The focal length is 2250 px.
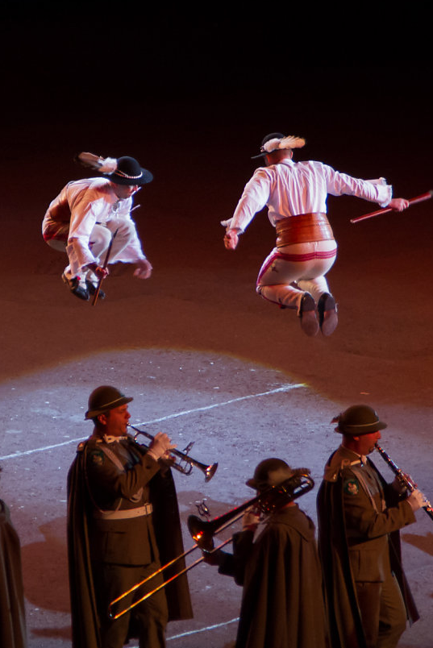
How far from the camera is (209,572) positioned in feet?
52.5

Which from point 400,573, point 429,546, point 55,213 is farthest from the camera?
point 55,213

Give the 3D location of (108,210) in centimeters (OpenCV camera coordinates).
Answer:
(-94, -98, 1945)

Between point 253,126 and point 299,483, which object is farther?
point 253,126

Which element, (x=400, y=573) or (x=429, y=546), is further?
(x=429, y=546)

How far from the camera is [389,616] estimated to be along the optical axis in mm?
12497

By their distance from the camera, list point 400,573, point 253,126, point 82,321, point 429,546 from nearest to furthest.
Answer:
point 400,573 < point 429,546 < point 82,321 < point 253,126

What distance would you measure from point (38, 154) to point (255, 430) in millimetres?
20085

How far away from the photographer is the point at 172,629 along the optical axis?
47.6 ft

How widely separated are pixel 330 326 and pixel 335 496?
26.1 ft

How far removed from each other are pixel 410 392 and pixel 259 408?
183 centimetres

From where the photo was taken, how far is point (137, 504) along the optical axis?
41.8ft

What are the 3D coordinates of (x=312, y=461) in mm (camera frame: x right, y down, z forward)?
(811, 1162, 18957)

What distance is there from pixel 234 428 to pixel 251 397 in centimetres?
153

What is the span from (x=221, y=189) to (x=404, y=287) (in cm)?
792

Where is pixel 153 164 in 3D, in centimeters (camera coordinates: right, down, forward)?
(-108, -275, 3866)

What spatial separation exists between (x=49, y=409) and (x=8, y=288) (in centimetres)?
742

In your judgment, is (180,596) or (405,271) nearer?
(180,596)

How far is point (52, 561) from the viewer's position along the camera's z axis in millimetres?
15996

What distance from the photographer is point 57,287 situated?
28.9m

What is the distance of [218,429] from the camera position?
20.4m

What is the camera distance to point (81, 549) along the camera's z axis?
12.5m

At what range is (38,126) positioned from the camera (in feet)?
140
